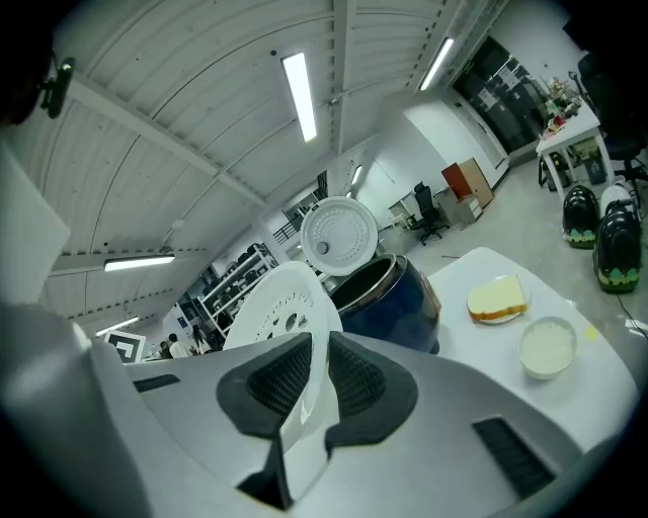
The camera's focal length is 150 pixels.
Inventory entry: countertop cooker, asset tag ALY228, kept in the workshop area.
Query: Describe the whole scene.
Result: A gripper with black pads holds a white utensil with holes in it, near a dark blue cooker with its lid open. Beside it, a white table holds what looks like a slice of bread and a white bowl. Behind them is a large room with ceiling lights, shelves, desks and office chairs.
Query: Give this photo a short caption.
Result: Gripper at work in an open indoor workspace
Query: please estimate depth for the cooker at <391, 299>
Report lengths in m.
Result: 0.24 m
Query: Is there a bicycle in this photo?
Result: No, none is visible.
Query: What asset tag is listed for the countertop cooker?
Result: ALY228
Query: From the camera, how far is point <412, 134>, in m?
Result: 2.24 m
